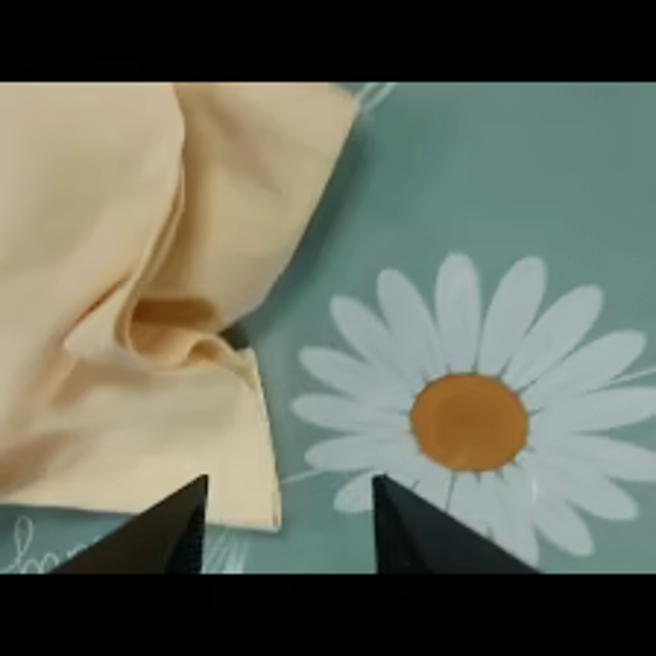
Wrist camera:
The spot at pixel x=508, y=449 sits two hundred thirty-five millimetres from the camera.
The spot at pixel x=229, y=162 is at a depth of two hundred twenty-eight millimetres.
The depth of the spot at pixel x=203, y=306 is two hundred forty-seven millimetres.
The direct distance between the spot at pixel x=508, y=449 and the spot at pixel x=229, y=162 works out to one hundred thirty-eight millimetres.
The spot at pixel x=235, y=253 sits two hundred thirty-five millimetres from the camera.
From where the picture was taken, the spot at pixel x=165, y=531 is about one hundred fifty millimetres away.
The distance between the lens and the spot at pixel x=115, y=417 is two hundred seventy-seven millimetres.
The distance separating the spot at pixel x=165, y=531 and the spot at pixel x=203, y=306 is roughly one hundred thirteen millimetres.
